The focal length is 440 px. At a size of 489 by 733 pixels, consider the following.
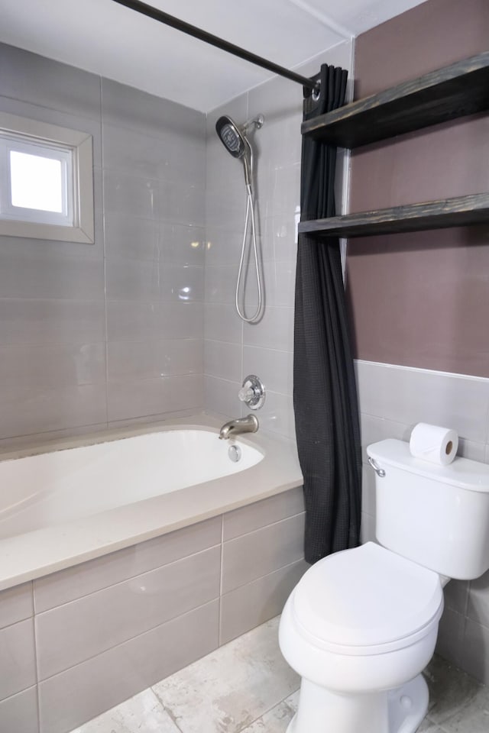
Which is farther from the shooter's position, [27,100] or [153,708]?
[27,100]

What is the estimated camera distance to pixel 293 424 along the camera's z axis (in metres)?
2.09

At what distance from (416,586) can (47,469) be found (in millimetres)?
1557

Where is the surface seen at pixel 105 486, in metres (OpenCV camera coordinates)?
(-0.67, 0.58, 2.15)

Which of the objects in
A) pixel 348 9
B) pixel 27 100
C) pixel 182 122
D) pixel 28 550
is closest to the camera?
pixel 28 550

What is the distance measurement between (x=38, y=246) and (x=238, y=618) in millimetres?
1757

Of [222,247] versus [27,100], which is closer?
[27,100]

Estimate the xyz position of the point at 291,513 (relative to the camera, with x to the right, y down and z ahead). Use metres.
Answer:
(0.19, 0.59, 1.78)

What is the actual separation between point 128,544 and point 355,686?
707 mm

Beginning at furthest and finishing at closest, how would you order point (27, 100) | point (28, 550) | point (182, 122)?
point (182, 122)
point (27, 100)
point (28, 550)

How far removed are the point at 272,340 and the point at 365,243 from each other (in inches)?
25.1

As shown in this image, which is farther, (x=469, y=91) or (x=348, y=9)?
(x=348, y=9)

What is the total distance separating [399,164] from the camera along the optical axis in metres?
1.63

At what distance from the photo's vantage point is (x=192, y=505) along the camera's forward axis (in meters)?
1.51

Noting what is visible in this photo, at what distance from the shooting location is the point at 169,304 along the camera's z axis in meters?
2.44

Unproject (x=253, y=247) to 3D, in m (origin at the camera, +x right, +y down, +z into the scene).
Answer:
(0.04, -0.60, 2.21)

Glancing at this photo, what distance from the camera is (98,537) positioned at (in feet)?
4.28

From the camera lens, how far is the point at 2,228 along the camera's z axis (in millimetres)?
1867

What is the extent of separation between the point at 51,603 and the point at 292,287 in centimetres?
151

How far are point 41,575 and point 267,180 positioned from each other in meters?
1.83

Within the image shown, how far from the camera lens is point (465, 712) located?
4.66 feet

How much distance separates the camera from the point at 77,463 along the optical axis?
6.78 feet

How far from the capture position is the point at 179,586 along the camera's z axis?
1470 millimetres
